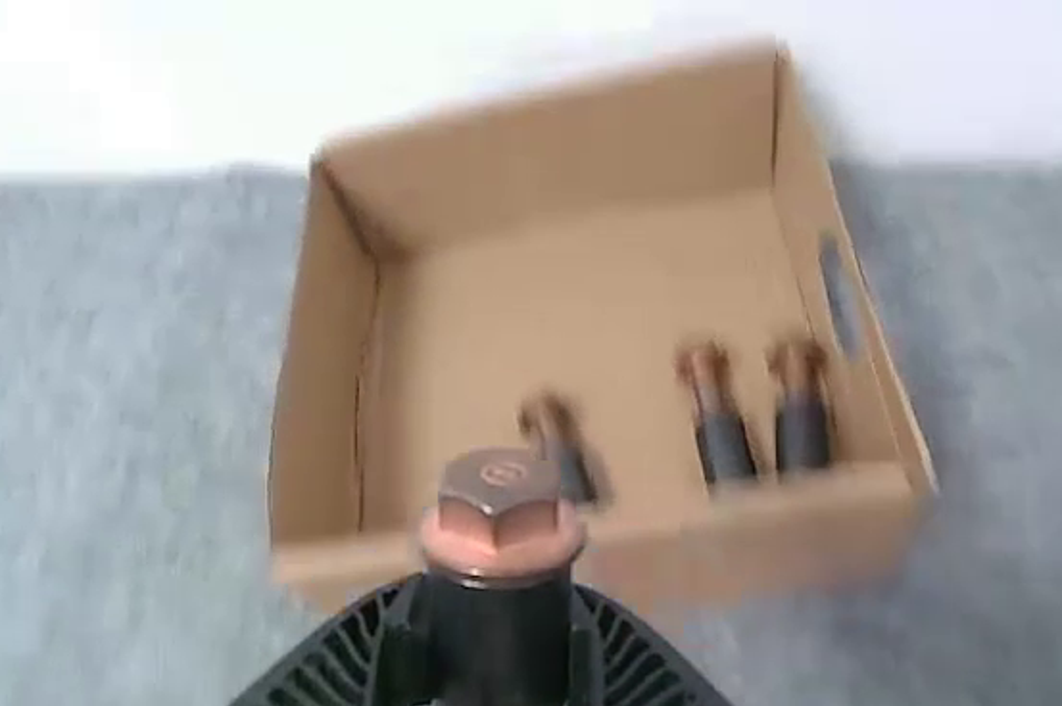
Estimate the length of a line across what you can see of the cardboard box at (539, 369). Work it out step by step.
True span ≈ 19.7 cm
Edges: (273, 427), (868, 298)
Span in pixels = √((868 − 273)² + (427 − 298)²) = 609 px
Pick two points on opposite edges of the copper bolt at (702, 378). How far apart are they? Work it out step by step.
True span ≈ 1.8 cm
Edges: (682, 383), (729, 372)
Span in pixels = √((729 − 682)² + (383 − 372)²) = 48 px
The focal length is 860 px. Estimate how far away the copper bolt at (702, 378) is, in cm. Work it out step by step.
Depth = focal length × true span ÷ span in pixels = 860 × 1.8 ÷ 48 = 32.2 cm
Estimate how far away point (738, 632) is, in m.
0.287
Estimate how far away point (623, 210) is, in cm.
38.7
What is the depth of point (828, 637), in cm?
28.1
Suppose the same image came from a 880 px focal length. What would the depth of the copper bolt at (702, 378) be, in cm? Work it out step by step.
Depth = focal length × true span ÷ span in pixels = 880 × 1.8 ÷ 48 = 33.0 cm
